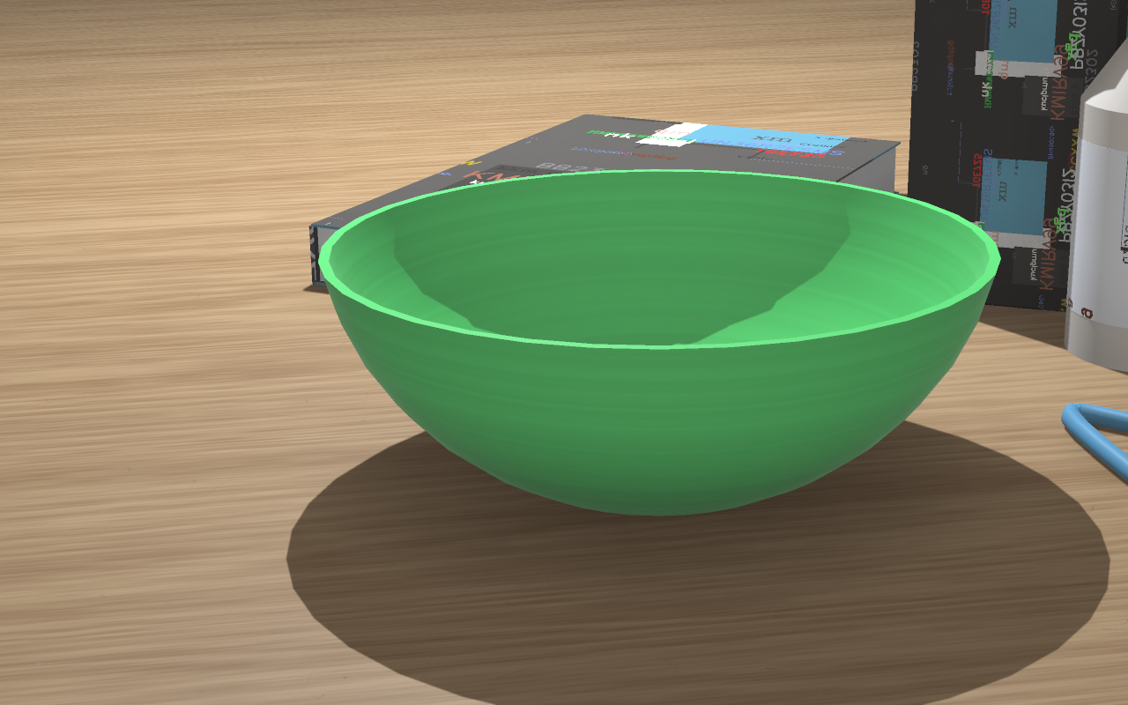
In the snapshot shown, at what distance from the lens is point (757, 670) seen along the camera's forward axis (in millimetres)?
454

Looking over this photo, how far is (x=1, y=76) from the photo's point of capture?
121.9 centimetres

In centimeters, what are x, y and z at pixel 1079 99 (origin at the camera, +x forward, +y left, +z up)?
(69.1, -18.2, 8.9)

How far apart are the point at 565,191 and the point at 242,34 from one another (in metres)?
0.768

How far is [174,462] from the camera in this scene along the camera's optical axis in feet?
1.923

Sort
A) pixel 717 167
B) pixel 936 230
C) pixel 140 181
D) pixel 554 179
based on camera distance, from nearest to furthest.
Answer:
pixel 936 230, pixel 554 179, pixel 717 167, pixel 140 181

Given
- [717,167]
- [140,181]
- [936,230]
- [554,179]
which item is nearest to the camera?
[936,230]

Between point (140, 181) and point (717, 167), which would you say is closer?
point (717, 167)

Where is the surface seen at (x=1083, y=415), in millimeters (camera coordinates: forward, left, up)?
(603, -160, -19)

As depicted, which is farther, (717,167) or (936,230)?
(717,167)

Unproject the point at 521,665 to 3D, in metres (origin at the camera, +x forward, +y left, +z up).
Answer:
(0.458, 0.010, -0.073)

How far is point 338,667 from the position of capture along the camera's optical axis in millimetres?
459

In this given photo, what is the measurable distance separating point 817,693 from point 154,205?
1.741 ft

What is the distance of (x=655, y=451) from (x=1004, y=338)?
237 millimetres

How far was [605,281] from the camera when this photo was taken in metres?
0.646

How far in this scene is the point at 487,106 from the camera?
1104 mm

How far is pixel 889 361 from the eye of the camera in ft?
1.620

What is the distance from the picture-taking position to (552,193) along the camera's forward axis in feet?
2.118

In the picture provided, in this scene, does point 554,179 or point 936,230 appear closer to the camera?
point 936,230

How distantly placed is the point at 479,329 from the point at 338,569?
13.2cm

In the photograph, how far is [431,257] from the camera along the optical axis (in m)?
0.619

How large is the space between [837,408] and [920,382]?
3.1 cm

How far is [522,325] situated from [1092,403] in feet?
0.601
